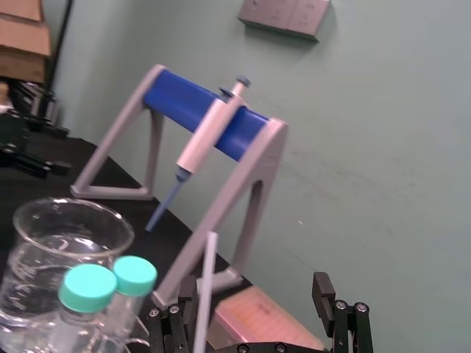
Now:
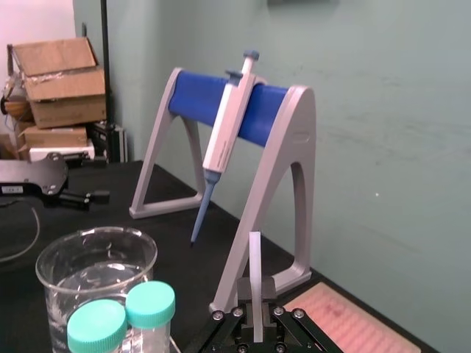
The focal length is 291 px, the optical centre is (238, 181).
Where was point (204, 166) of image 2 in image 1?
[179, 164]
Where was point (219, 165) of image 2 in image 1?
[192, 167]
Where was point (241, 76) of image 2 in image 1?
[232, 96]
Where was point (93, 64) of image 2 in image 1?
[37, 18]
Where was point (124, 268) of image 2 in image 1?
[90, 244]
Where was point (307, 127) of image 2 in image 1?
[276, 154]
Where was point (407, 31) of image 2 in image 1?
[351, 98]
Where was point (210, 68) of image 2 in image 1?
[174, 69]
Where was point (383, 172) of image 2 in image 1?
[309, 204]
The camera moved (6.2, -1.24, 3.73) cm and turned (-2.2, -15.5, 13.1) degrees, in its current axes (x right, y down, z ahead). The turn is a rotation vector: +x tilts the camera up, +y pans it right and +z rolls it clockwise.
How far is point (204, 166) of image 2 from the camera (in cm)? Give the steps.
Same point in image 1: (179, 164)
Lens distortion: small
With the camera's turn undone = (179, 164) rotated by (2.2, 15.5, -13.1) degrees = (254, 158)
Shift in x = 254 - 204 = 50 px
Pixels from centre = 254 - 238 = 16 px
Depth = (focal length * move right - pixels from centre * move ahead) / shift = (291 * 6.2 - 16 * 3.73) / 50 = (1804.2 - 59.68) / 50 = 1744.52 / 50 = 34.9 cm
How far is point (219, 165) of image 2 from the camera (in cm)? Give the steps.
Same point in image 1: (192, 167)
Lens distortion: small
With the camera's turn undone = (192, 167) rotated by (2.2, 15.5, -13.1) degrees = (267, 158)
Shift in x = 267 - 219 = 48 px
Pixels from centre = 267 - 238 = 29 px
Depth = (focal length * move right - pixels from centre * move ahead) / shift = (291 * 6.2 - 29 * 3.73) / 48 = (1804.2 - 108.17) / 48 = 1696.03 / 48 = 35.3 cm
